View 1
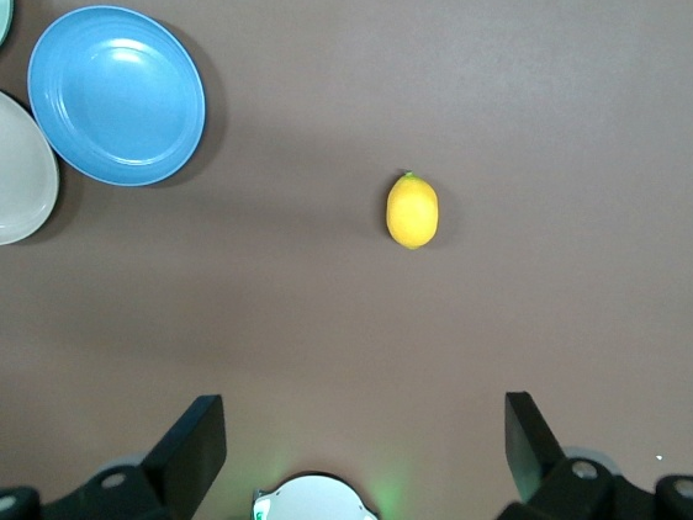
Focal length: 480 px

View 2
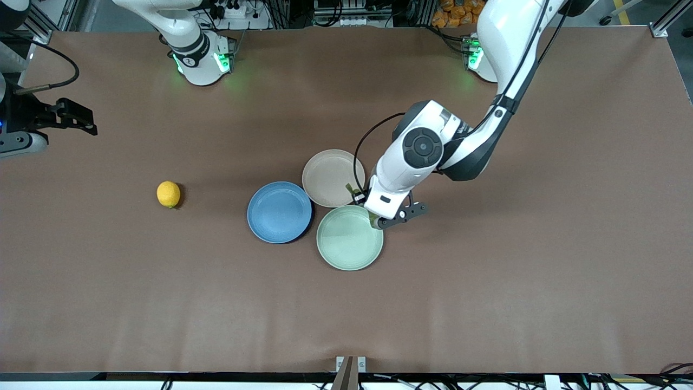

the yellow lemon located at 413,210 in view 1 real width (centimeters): 5.9
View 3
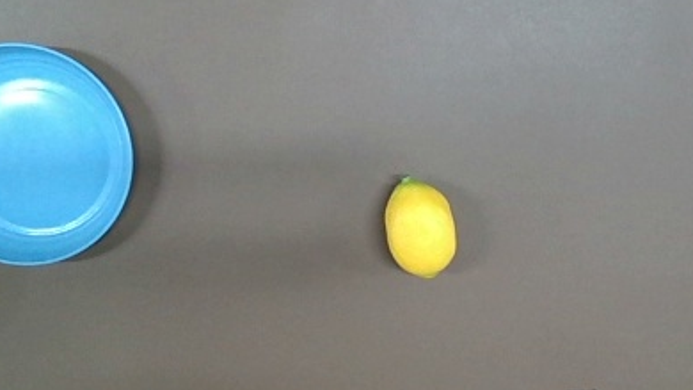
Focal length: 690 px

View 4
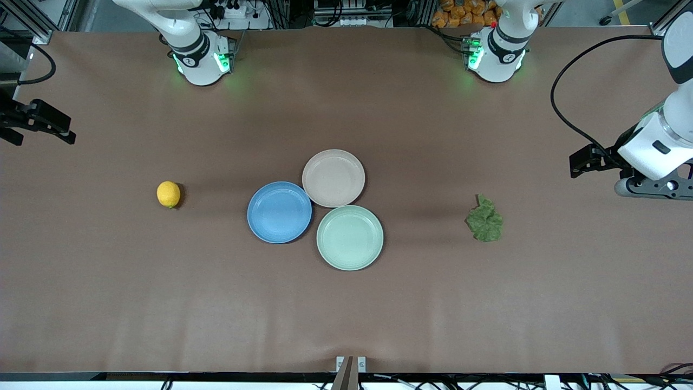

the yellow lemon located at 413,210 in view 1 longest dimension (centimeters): 8.3
